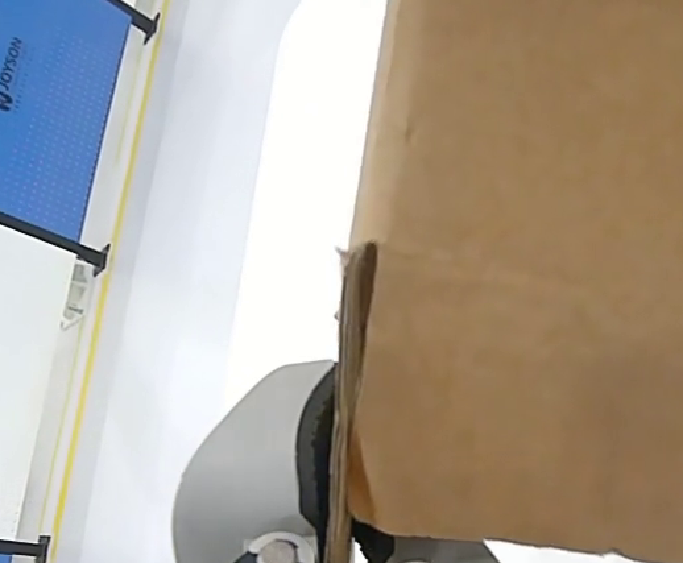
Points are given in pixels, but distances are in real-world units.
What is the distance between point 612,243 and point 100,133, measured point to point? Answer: It's about 3.36 m.
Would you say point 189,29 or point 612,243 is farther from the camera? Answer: That's point 189,29.
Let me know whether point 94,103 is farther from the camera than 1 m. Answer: yep
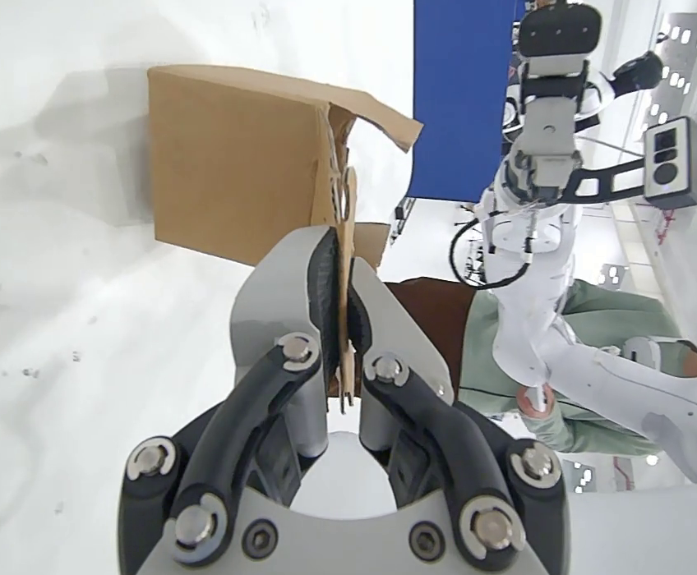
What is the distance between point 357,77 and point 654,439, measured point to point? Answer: It's about 0.58 m.
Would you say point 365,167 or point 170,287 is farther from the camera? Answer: That's point 365,167.
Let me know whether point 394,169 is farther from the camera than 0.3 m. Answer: yep
